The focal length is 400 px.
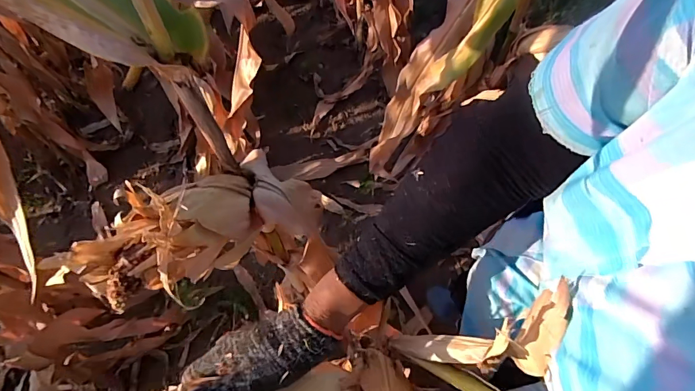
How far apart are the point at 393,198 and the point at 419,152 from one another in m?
1.163

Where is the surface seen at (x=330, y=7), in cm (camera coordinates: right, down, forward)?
(-8.7, -96.0, 206.7)

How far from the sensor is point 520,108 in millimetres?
312

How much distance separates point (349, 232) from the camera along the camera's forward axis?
1.454m

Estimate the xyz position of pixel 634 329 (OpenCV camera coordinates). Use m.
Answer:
(0.162, 0.075, 0.227)

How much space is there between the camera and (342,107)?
1731 mm

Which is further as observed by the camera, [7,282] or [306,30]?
[306,30]

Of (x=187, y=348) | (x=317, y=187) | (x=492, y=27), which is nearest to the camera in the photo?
(x=492, y=27)

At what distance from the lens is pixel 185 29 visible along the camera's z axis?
0.372m

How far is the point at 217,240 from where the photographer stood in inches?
16.25

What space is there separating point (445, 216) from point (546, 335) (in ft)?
0.360

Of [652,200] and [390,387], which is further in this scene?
[390,387]

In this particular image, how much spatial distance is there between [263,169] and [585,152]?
364 millimetres

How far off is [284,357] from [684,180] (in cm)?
29.0

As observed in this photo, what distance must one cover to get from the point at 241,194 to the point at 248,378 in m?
0.221

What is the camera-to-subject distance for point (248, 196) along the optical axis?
490mm

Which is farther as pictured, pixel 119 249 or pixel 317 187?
pixel 317 187

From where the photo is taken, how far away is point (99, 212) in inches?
61.81

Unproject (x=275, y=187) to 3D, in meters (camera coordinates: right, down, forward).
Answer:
(-0.092, -0.010, 0.513)

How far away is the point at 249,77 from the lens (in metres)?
1.020

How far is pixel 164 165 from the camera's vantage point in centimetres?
162.7

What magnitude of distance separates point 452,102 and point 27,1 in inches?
39.26

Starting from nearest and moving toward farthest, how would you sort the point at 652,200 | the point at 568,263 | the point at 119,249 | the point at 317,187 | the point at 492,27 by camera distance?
the point at 652,200 < the point at 568,263 < the point at 119,249 < the point at 492,27 < the point at 317,187
